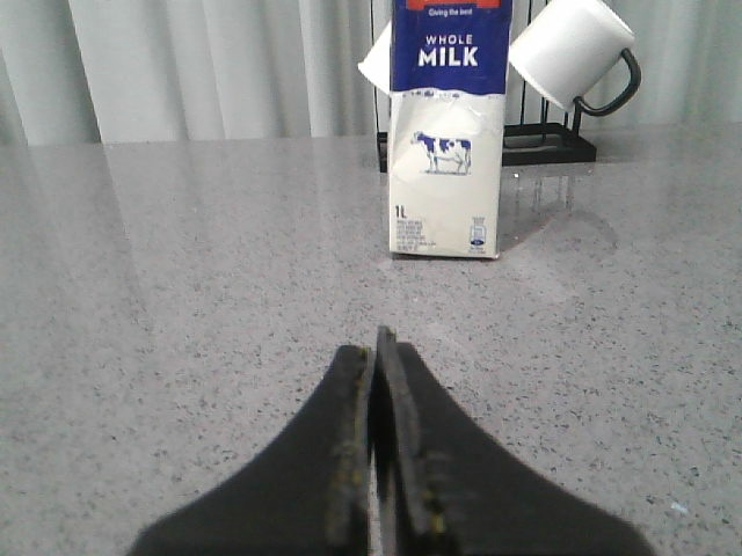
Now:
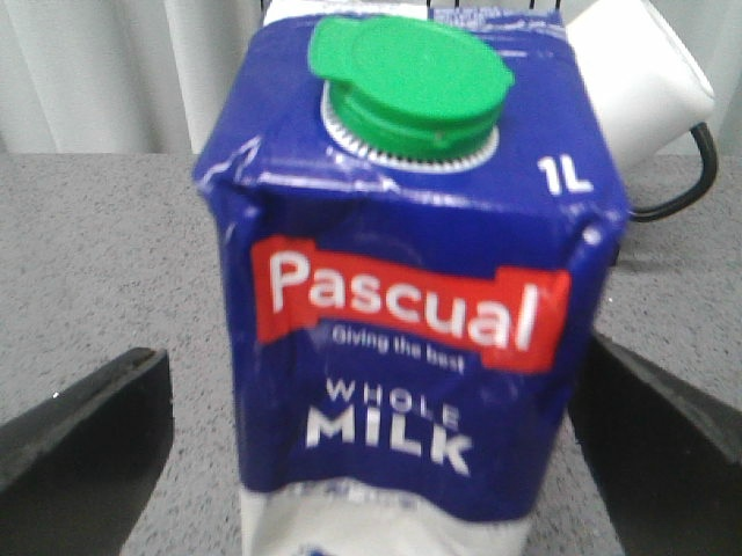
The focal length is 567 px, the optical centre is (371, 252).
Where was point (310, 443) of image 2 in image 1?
[420, 65]
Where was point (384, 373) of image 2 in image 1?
[446, 27]
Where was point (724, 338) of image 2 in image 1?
[660, 180]
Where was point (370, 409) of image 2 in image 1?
[441, 47]
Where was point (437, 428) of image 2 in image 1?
[465, 47]
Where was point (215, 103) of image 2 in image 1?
[327, 99]
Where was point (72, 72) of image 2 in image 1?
[241, 82]
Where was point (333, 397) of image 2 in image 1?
[428, 43]
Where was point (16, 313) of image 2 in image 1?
[226, 185]
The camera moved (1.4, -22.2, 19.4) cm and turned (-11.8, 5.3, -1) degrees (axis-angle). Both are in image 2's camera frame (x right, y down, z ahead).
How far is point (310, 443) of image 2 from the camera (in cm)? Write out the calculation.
Match in image 1: (420, 65)
Lens distortion: small
Corrected for the turn = (420, 65) rotated by (11.8, -5.3, 1) degrees = (374, -74)
Disparity in y = -74 − 443 = -517 px
Pixels from centre = -74 − 252 = -326 px
Depth = (focal length × move down − pixels from centre × move ahead) ÷ disparity = (567 × (-22.2) − (-326) × 19.4) ÷ (-517) = (-12587.4 − (-6324.4)) ÷ (-517) = -6263 ÷ (-517) = 12.1 cm
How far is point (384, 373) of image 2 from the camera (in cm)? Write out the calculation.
Match in image 1: (446, 27)
Lens distortion: small
Corrected for the turn = (446, 27) rotated by (11.8, -5.3, 1) degrees = (404, -119)
Disparity in y = -119 − 373 = -492 px
Pixels from centre = -119 − 252 = -371 px
Depth = (focal length × move down − pixels from centre × move ahead) ÷ disparity = (567 × (-22.2) − (-371) × 19.4) ÷ (-492) = (-12587.4 − (-7197.4)) ÷ (-492) = -5390 ÷ (-492) = 11.0 cm
